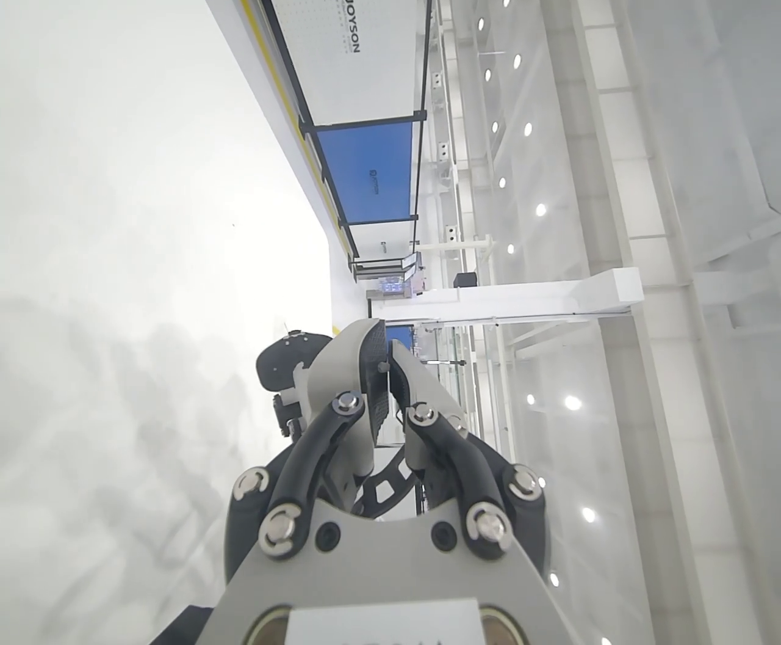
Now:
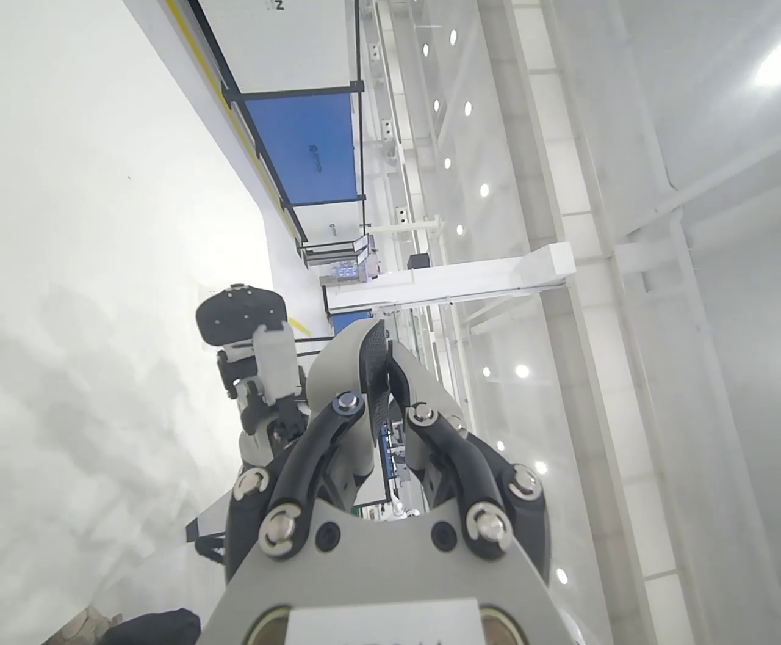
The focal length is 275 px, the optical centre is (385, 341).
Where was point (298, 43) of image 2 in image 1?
[366, 76]
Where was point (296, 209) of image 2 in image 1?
[352, 227]
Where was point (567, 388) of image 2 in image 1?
[628, 428]
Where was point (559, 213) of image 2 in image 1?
[626, 235]
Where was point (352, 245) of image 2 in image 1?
[401, 262]
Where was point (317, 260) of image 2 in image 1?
[366, 275]
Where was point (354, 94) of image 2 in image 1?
[416, 122]
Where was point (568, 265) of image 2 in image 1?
[634, 292]
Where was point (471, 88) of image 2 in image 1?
[533, 109]
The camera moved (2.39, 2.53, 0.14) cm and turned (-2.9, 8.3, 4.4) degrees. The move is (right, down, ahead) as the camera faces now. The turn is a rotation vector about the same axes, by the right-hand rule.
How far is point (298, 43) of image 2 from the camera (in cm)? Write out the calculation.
In image 1: (366, 76)
Lens distortion: small
Corrected for the turn = (366, 76) rotated by (2.9, -8.3, -4.4) degrees = (300, 44)
Parallax in x = 300 - 298 = 2 px, too small to triangulate
Depth by eye: about 172.8 cm
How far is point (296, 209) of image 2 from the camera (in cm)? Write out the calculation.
In image 1: (352, 227)
Lens distortion: small
Corrected for the turn = (352, 227) rotated by (2.9, -8.3, -4.4) degrees = (300, 211)
Parallax in x = 300 - 296 = 4 px, too small to triangulate
Depth by eye: about 315.0 cm
